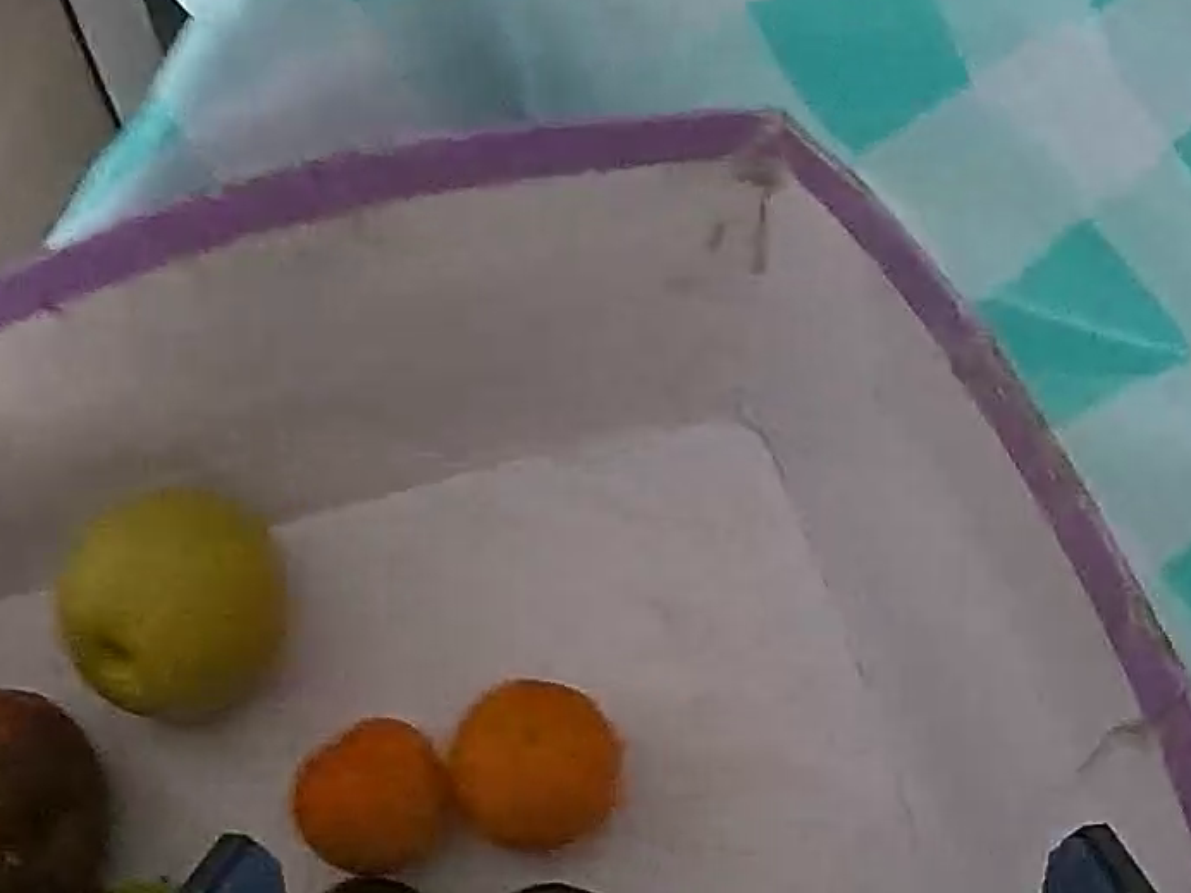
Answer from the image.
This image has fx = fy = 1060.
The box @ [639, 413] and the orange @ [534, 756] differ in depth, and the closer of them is the orange.
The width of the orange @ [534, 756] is 4.0 centimeters.
